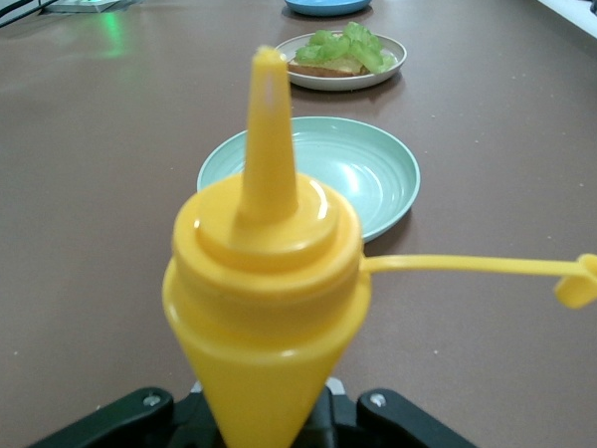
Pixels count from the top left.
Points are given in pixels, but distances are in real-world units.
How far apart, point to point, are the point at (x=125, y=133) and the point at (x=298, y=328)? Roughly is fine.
approx. 18 inches
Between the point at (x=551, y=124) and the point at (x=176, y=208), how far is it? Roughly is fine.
approx. 17 inches
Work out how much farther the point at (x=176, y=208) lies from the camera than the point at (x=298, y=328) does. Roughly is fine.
approx. 11 inches
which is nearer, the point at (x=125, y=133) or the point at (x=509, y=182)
the point at (x=509, y=182)
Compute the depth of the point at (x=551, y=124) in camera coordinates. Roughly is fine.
approx. 17 inches
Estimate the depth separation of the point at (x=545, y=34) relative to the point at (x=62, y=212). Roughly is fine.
approx. 11 inches
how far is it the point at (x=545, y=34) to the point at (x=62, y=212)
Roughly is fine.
approx. 31 inches
